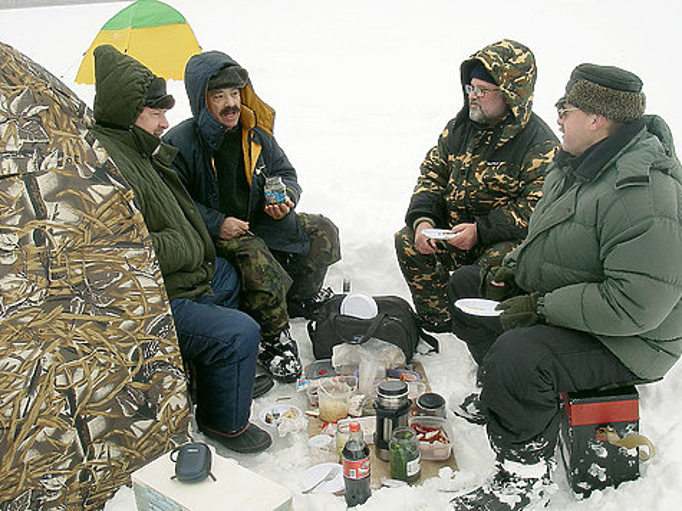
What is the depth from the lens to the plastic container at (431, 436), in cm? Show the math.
Opposite edges: (431, 416), (431, 461)
Actual span across the view ≈ 20.2 cm
Span in the image = 461 - 416 = 45 px
Focal length ≈ 680 px
Depth = focal length × actual span / span in the image = 680 × 20.2 / 45 = 305.2 cm
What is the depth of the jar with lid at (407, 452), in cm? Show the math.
Opposite edges: (406, 427), (408, 484)
Actual span across the view ≈ 23.7 cm
Span in the image = √((408 - 406)² + (484 - 427)²) = 57 px
Depth = focal length × actual span / span in the image = 680 × 23.7 / 57 = 282.7 cm
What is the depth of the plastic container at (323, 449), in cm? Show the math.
Opposite edges: (308, 449), (336, 449)
Actual span across the view ≈ 12.7 cm
Span in the image = 336 - 308 = 28 px
Depth = focal length × actual span / span in the image = 680 × 12.7 / 28 = 308.4 cm
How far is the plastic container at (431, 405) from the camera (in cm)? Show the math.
Opposite edges: (415, 405), (445, 405)
Actual span across the view ≈ 14.1 cm
Span in the image = 445 - 415 = 30 px
Depth = focal length × actual span / span in the image = 680 × 14.1 / 30 = 319.6 cm
